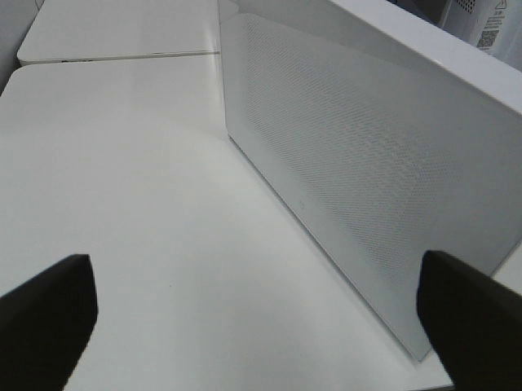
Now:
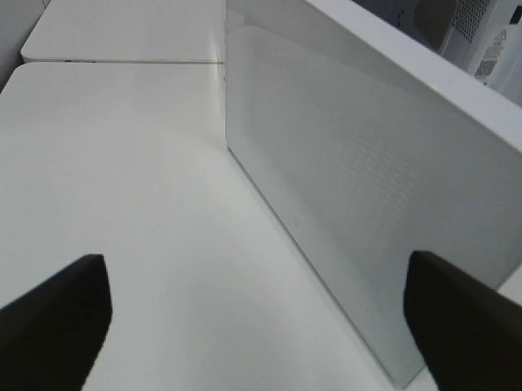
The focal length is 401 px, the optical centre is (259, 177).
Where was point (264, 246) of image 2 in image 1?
[272, 234]
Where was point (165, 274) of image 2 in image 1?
[174, 267]
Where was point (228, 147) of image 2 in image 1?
[229, 135]
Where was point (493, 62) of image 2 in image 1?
[495, 32]
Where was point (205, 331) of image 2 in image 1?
[217, 322]
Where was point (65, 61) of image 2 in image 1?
[61, 61]
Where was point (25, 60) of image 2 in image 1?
[22, 63]
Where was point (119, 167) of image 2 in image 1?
[122, 164]
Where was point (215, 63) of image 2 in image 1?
[212, 53]
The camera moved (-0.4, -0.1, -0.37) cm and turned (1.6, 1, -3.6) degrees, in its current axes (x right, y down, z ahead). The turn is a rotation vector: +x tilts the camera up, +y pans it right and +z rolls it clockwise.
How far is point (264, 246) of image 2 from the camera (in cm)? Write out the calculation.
In image 1: (272, 234)
Lens distortion: small
Without the rotation = (272, 234) rotated by (-1.6, -1, 3.6) degrees = (261, 246)
Shift in x = 261 - 264 = -3 px, too small to triangulate
Depth by eye: about 43.1 cm
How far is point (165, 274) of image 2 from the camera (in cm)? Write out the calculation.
In image 1: (174, 267)
Lens distortion: small
Without the rotation = (174, 267) rotated by (-1.6, -1, 3.6) degrees = (160, 273)
Shift in x = 160 - 165 = -5 px, too small to triangulate
Depth by eye: about 40.2 cm
